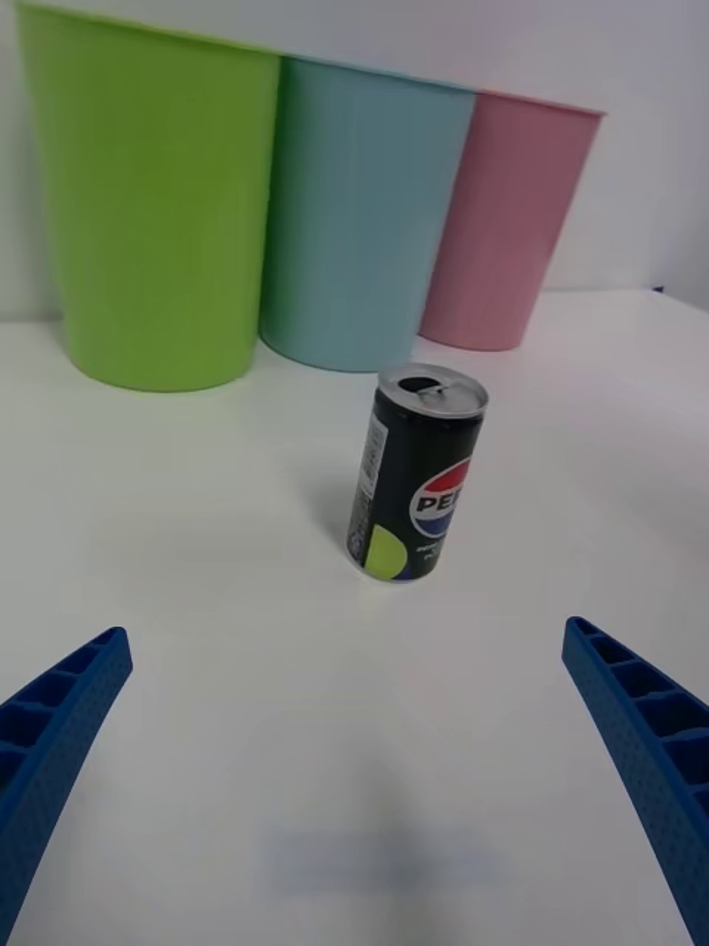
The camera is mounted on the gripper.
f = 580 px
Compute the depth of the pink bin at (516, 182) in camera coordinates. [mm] 506 millimetres
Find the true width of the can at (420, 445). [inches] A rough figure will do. 2 inches
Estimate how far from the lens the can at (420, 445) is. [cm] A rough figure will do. 26 centimetres
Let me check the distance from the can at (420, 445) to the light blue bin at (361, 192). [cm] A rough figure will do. 26 centimetres
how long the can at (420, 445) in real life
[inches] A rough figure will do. 4 inches
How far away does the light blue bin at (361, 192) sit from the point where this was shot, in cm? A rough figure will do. 42 centimetres
